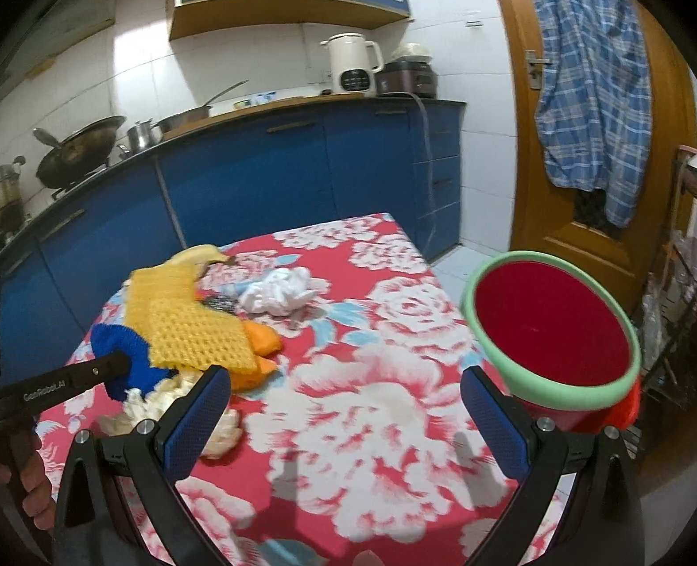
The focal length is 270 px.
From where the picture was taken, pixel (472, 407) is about 9.6 centimeters away.
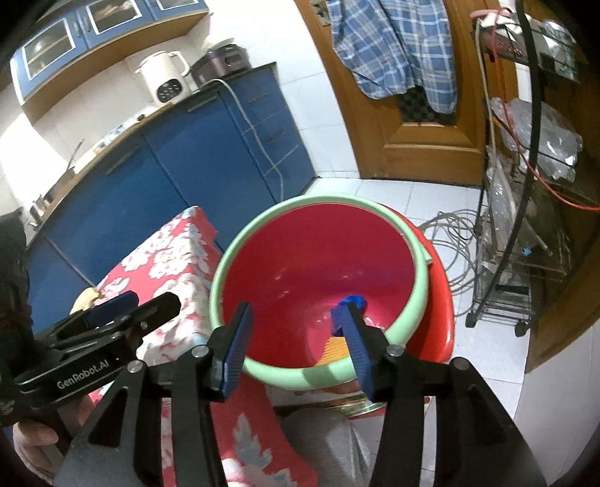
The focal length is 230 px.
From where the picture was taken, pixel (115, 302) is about 16.4 centimeters away.
